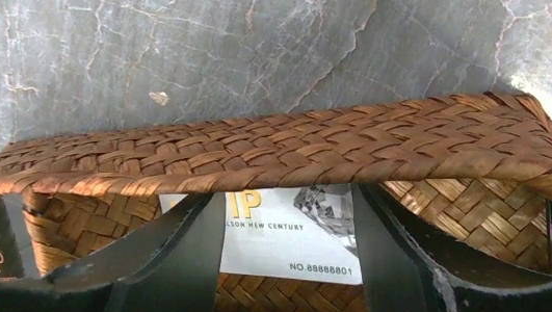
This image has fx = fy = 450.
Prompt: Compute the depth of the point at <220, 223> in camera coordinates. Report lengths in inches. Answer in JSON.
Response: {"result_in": 5.5}

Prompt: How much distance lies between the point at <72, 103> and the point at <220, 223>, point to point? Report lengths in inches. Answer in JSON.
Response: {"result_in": 5.0}

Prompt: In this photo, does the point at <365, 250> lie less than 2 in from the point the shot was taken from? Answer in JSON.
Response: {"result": false}

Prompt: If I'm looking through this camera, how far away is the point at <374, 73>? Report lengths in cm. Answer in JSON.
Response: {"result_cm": 16.4}

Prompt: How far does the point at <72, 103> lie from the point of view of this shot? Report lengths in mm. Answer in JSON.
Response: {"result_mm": 223}

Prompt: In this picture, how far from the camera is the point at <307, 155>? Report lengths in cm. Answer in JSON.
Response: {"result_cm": 11.5}

